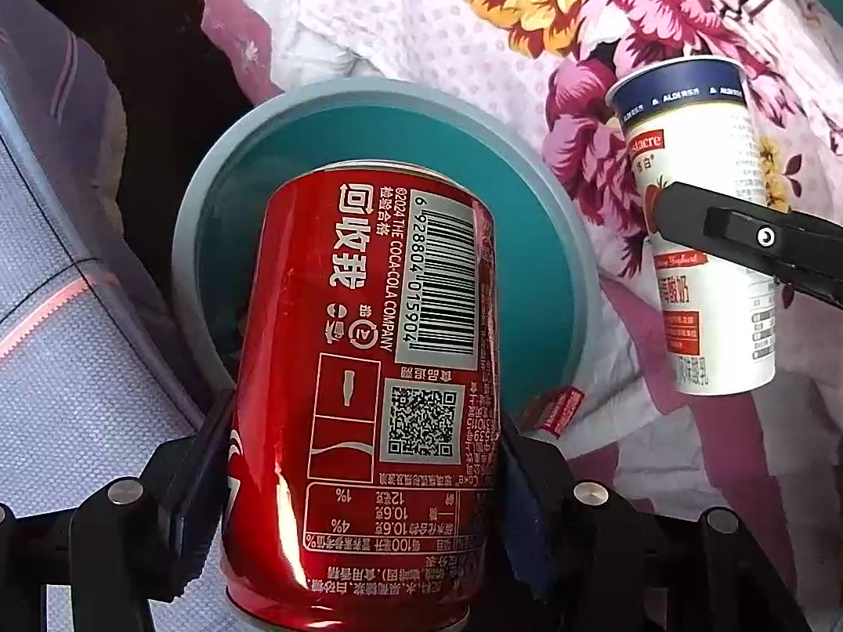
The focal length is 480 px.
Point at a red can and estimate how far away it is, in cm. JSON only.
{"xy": [366, 420], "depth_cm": 8.3}
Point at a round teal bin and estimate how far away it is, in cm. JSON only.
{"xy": [344, 120], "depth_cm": 28.5}
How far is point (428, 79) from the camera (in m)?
0.313
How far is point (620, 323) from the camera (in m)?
0.307
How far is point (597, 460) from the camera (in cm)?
41.2
